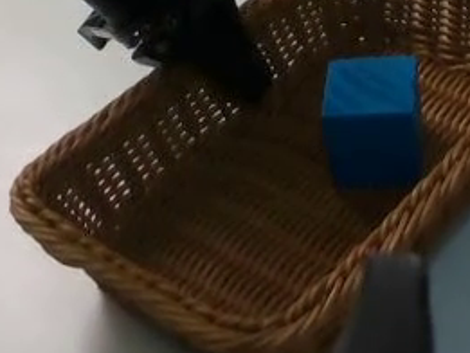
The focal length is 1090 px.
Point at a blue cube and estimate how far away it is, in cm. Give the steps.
Location: (370, 116)
Edges: (369, 56), (375, 187)
Size in pixels = sqrt((375 - 369)**2 + (187 - 56)**2) = 131 px
True size ~ 7.3 cm
Depth = focal length * true size / size in pixels = 1090 * 7.3 / 131 = 60.7 cm
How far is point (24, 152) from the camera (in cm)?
68.2
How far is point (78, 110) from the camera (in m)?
0.710
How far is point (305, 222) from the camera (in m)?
0.595
